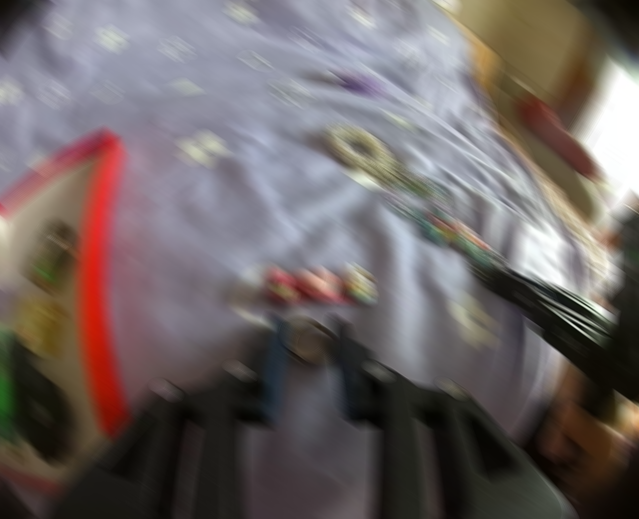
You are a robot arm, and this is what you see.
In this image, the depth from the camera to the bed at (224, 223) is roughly 15.4 cm.
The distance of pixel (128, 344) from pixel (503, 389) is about 22.7 cm.
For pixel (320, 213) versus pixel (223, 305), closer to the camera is pixel (223, 305).
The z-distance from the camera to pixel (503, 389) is 10.7 cm.
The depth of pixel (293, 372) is 10.9 cm.
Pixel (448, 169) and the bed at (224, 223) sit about 25.8 cm from each other.
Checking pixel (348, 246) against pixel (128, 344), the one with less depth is pixel (128, 344).
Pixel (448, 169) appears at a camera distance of 24.8 cm.
